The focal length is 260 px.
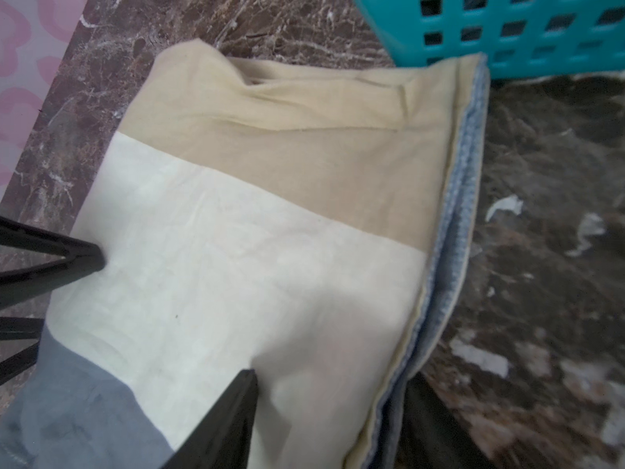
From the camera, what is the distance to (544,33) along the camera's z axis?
72mm

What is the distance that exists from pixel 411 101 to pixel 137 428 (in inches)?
6.90

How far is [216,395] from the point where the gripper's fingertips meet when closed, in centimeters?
4.6

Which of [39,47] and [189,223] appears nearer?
[189,223]

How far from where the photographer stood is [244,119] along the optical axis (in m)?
0.130

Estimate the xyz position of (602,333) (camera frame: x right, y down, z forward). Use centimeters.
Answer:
(9.0, 2.9, 7.8)

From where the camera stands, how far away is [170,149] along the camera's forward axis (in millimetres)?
143

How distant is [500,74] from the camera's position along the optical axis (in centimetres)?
9.4

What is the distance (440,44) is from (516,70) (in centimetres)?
3.2

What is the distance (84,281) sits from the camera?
0.153 meters

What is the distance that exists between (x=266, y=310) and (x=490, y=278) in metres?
0.084

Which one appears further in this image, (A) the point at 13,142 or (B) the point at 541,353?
(A) the point at 13,142

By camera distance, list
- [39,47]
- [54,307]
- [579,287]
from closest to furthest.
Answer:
[579,287]
[54,307]
[39,47]

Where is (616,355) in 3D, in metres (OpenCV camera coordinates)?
(0.092, 0.034, 0.076)

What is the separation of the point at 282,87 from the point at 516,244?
0.114m

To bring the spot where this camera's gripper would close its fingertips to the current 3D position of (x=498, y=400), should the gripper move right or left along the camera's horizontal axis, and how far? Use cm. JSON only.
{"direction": "right", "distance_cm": 5.8}

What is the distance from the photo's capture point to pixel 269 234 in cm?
10.6

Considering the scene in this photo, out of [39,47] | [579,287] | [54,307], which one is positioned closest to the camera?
[579,287]

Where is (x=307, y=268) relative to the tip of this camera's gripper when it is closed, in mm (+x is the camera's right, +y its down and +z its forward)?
(-6, -39, 3)

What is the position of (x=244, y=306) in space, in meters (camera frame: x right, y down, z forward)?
(-0.027, 0.027, 0.107)

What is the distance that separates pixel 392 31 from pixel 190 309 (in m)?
0.125

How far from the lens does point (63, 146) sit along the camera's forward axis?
248 millimetres

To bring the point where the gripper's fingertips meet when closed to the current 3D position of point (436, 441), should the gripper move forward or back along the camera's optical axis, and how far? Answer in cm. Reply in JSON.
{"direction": "back", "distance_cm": 3.1}

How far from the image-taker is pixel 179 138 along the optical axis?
5.58 inches

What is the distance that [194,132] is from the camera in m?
0.138

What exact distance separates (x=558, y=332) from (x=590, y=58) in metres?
0.082

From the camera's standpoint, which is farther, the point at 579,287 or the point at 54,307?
the point at 54,307
